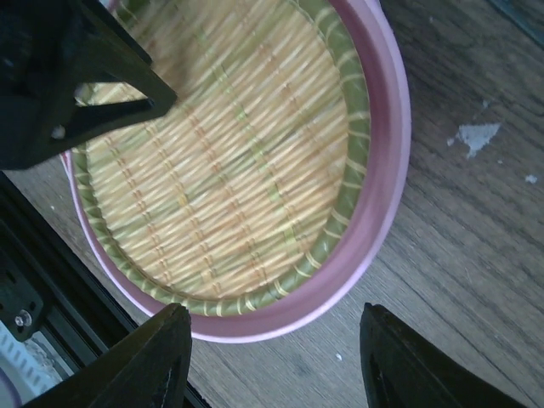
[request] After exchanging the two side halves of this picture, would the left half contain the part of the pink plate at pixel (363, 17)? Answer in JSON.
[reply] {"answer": "yes"}
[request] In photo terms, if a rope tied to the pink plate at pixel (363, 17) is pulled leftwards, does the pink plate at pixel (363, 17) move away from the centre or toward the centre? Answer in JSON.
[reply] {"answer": "toward the centre"}
